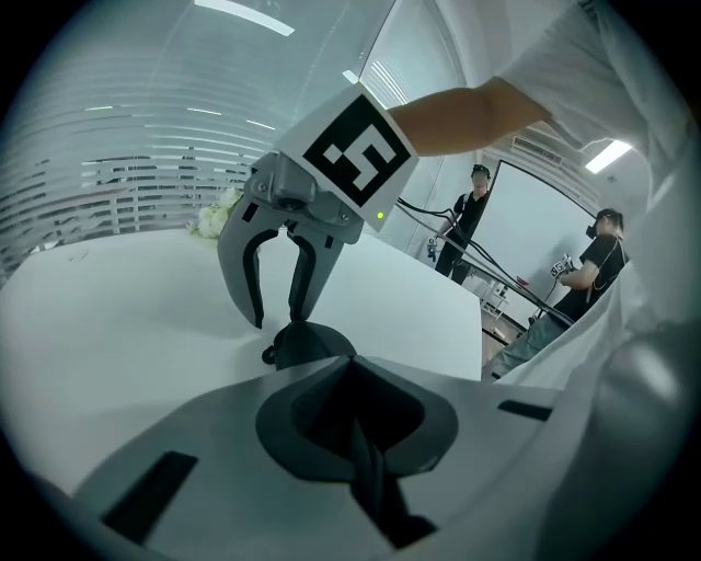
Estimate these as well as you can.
- camera-to-spot at <216, 209> distance: 264 millimetres
- camera-to-spot at <408, 277> distance: 468 millimetres
- camera-to-spot at <264, 356> distance: 141 millimetres
- camera-to-spot at <444, 316> distance: 339 millimetres
- camera-to-spot at <314, 313> distance: 221 millimetres
- camera-to-spot at <299, 339> distance: 138 millimetres
